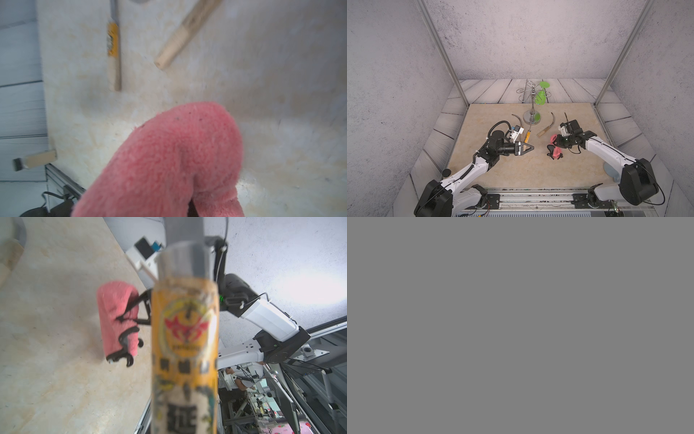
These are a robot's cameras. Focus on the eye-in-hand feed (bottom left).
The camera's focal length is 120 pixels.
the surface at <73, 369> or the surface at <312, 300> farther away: The surface at <312, 300>
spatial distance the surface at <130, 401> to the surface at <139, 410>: 38 mm
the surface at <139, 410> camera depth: 324 mm
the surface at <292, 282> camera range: 538 mm
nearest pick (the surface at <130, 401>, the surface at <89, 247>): The surface at <130, 401>
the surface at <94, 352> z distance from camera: 280 mm
